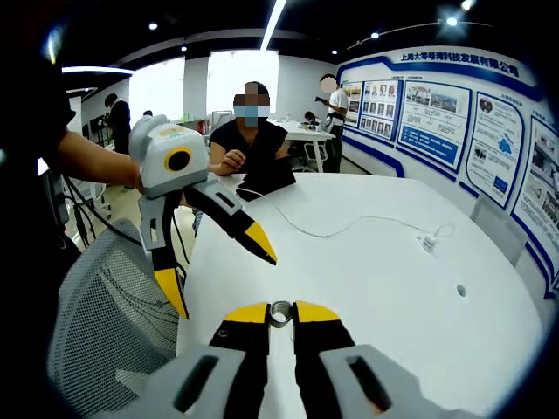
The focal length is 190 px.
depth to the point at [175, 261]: 0.146 m
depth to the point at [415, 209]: 0.583 m
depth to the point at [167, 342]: 0.205 m
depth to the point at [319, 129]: 2.237 m
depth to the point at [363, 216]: 0.514 m
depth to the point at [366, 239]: 0.425 m
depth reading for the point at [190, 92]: 3.244 m
